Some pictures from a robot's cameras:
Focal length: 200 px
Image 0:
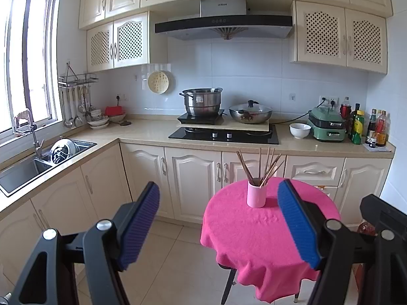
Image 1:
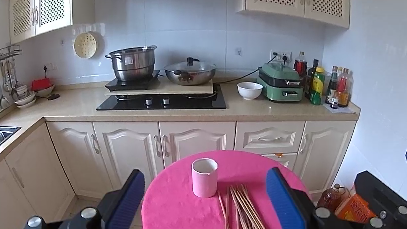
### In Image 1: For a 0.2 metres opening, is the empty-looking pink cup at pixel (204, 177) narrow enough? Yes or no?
Yes.

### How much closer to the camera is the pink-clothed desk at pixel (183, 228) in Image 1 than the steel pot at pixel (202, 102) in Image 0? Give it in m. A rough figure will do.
0.9

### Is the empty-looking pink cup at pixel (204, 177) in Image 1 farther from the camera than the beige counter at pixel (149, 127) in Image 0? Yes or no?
No.

